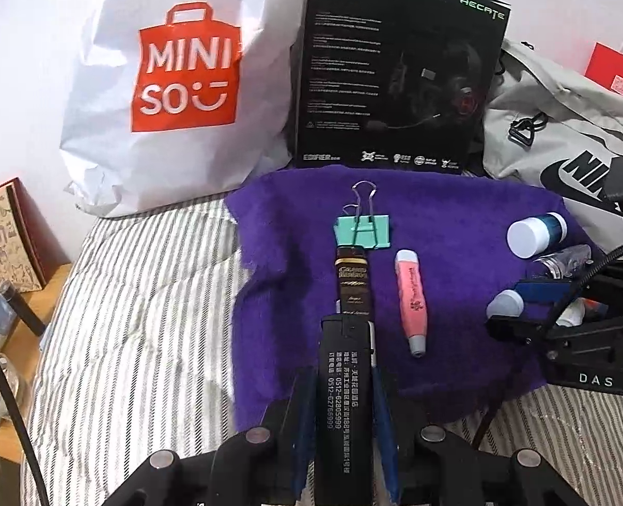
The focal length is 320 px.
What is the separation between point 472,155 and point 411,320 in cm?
31.5

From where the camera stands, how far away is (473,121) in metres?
0.314

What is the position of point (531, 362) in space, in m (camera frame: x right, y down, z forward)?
(0.158, 0.075, 0.178)

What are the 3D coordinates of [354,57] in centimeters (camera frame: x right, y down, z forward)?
(3.6, -19.1, 26.5)

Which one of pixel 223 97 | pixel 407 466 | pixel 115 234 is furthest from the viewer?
pixel 115 234

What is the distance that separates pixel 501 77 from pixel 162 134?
36.4 cm

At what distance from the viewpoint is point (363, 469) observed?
0.295ft

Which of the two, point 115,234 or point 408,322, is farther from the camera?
point 115,234

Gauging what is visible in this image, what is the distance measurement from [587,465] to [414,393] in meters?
0.152

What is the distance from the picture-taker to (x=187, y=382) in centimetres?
17.5

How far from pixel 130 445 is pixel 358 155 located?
13.41 inches

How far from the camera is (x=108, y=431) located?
0.476 feet

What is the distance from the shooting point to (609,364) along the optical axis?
9.7cm

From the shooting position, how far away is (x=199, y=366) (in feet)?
0.602

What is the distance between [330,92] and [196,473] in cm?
31.7

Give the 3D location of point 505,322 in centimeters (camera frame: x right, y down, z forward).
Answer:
(13.0, 4.4, 18.0)

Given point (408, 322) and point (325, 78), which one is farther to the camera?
point (325, 78)

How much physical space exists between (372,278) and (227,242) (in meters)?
0.124

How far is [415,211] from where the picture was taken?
0.949 ft

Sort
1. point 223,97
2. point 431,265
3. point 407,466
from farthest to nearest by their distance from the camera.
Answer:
point 431,265 → point 223,97 → point 407,466

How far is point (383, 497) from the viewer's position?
0.127 m

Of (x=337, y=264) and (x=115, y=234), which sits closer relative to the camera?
(x=337, y=264)

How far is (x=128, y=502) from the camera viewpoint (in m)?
0.047
